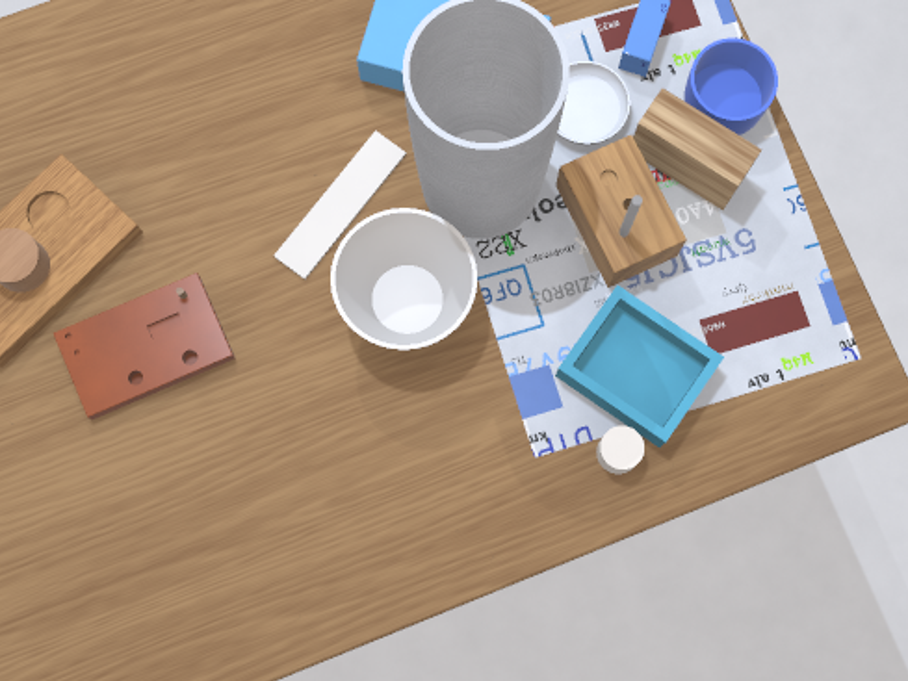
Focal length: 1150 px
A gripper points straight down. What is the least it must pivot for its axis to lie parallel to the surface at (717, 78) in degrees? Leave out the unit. 90
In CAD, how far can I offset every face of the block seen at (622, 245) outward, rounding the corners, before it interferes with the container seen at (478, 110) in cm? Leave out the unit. 1.1
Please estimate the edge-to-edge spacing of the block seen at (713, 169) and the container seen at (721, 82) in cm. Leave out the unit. 1.2
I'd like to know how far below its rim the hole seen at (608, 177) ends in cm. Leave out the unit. 0.4
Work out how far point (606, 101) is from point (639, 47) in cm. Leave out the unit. 5.0
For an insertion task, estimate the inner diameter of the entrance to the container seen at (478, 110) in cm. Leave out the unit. 10.2
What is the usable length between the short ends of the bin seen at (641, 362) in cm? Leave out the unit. 8.6
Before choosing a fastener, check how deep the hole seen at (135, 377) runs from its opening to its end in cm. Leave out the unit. 1.0
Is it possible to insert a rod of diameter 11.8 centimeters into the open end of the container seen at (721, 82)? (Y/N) N
